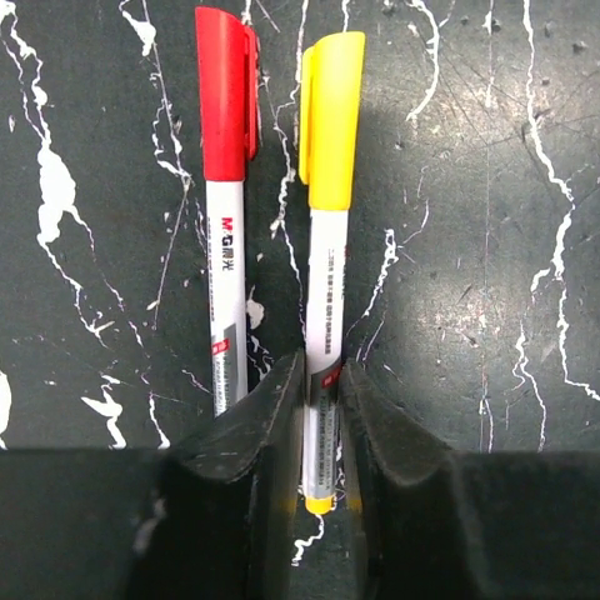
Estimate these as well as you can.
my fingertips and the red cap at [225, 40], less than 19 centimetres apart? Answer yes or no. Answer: Yes
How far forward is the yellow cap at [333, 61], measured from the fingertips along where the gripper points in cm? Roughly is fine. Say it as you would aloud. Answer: Three centimetres
